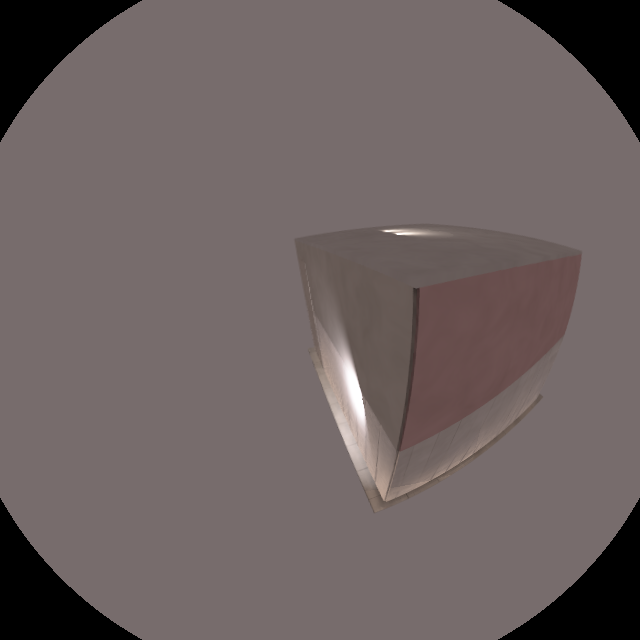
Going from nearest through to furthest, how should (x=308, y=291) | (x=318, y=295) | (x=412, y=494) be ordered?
1. (x=412, y=494)
2. (x=318, y=295)
3. (x=308, y=291)

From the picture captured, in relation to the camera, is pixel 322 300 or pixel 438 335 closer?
pixel 438 335

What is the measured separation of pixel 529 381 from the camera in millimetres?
1792

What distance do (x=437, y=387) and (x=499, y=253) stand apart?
3.353 feet

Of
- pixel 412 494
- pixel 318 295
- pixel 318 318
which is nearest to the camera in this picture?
pixel 412 494

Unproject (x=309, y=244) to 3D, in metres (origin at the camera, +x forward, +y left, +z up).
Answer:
(2.797, 0.139, 0.997)

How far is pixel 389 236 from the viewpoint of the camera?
2.326 meters

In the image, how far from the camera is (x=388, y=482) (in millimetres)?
1659

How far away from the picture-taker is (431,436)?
4.553 ft

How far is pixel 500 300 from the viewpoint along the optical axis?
1005 millimetres

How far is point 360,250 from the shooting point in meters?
1.584

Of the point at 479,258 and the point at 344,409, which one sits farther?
the point at 344,409

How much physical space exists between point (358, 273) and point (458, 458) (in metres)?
2.531

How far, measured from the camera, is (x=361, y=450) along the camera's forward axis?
2601 mm

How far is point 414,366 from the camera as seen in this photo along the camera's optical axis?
0.995 metres

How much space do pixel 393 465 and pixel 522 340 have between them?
1509mm

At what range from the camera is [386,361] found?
1.278 m

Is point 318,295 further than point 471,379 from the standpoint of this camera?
Yes

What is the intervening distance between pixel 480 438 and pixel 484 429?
0.228m

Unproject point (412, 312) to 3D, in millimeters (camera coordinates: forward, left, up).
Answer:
(886, -395, 32)

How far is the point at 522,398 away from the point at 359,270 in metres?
2.900

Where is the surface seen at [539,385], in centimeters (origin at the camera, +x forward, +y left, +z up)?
(212.5, -345.7, -103.2)

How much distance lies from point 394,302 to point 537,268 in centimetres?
127.9
